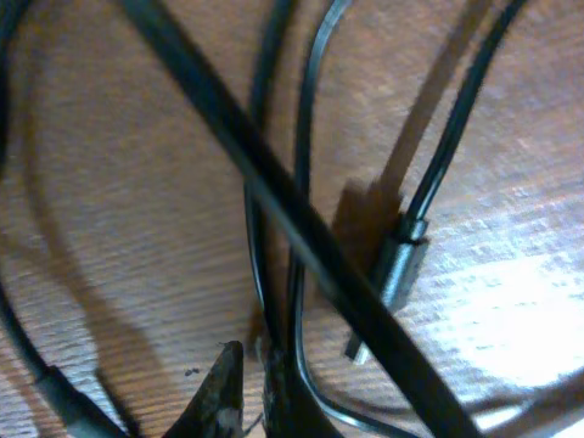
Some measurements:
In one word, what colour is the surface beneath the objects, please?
Brown
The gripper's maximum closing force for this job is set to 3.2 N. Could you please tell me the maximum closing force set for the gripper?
The maximum closing force is set to 3.2 N.
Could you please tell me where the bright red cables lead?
The cables in view are black or dark, not bright red.
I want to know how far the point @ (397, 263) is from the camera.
roughly 8.8 cm
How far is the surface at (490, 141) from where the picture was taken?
roughly 8.5 cm
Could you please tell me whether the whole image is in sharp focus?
No, parts of the image are blurry, including the thick diagonal strip in the foreground.
